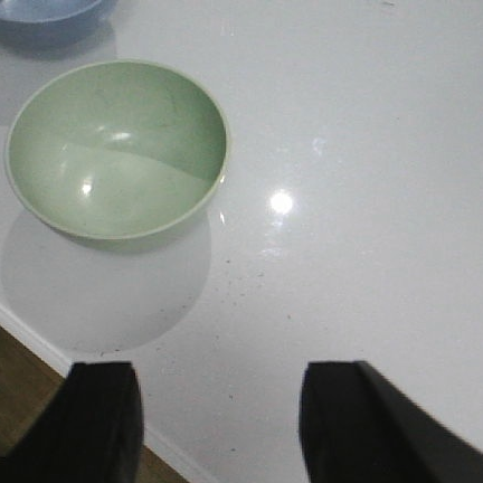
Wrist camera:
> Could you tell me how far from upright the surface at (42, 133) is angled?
roughly 24°
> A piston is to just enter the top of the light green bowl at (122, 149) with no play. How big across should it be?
roughly 122 mm
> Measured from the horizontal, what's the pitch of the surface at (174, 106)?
roughly 68°
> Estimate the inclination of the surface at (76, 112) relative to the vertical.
roughly 23°
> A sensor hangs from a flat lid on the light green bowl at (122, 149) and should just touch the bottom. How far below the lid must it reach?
roughly 52 mm
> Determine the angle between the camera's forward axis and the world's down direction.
roughly 29°
